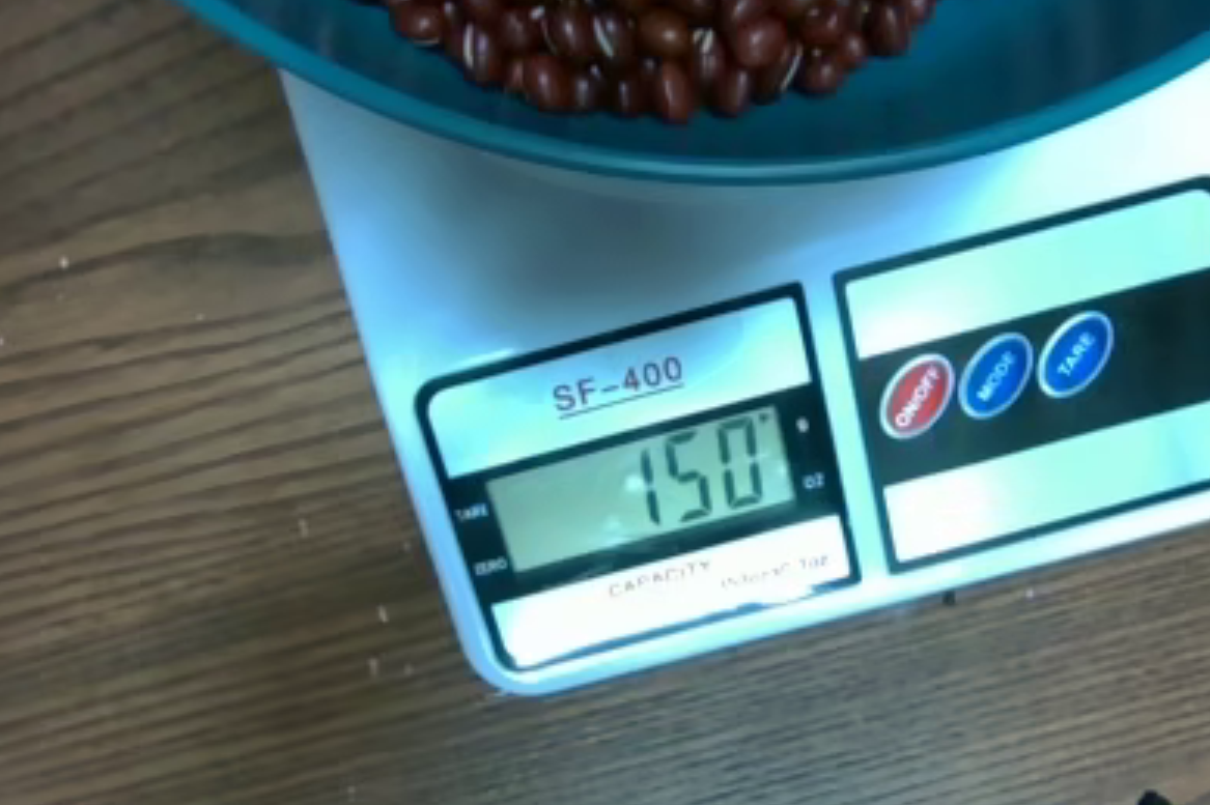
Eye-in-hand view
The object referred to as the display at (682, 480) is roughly 0.051 m long.
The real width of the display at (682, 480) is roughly 0.017 m.
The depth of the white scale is 0.176 m.
